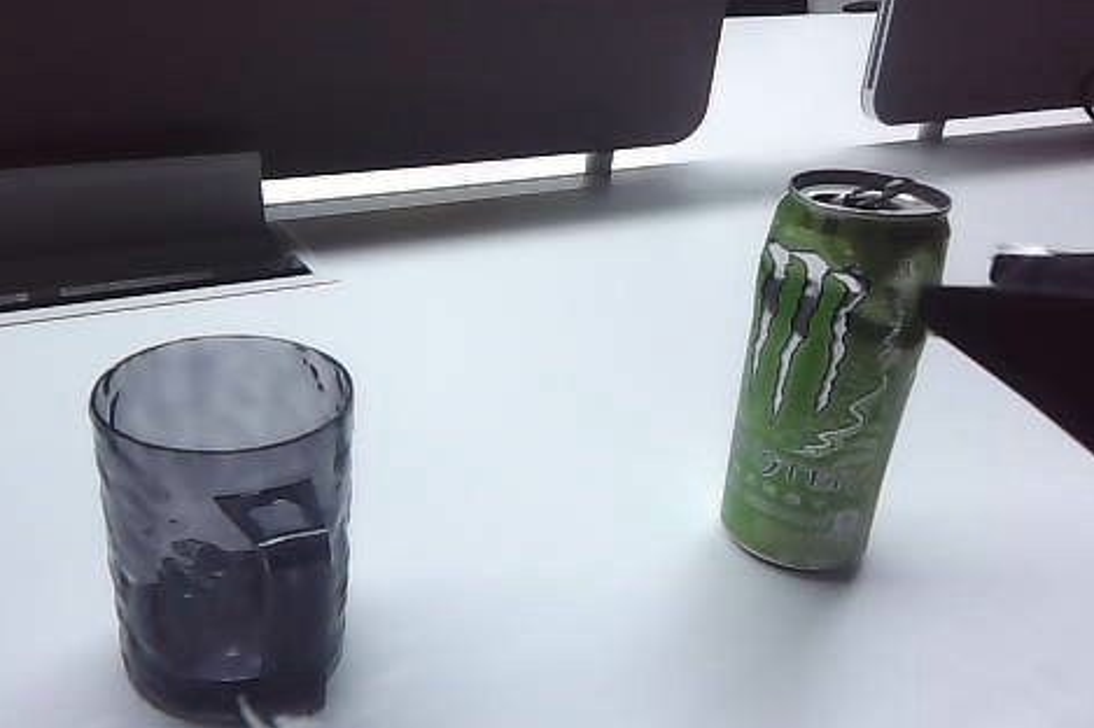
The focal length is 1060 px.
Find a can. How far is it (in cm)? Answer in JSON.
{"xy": [854, 248], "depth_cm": 34.1}
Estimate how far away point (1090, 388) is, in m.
0.279
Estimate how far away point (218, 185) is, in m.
0.696
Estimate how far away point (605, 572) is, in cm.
40.0
